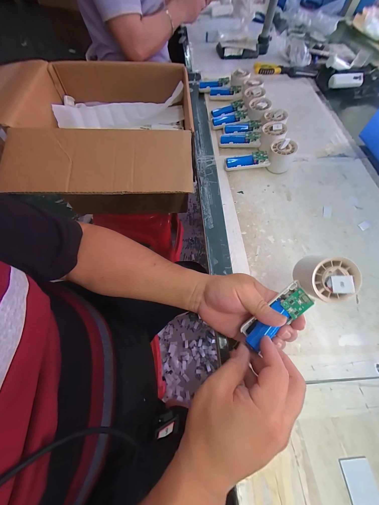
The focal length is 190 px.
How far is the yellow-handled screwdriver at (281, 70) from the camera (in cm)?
65.8
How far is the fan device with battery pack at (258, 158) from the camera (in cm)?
43.7
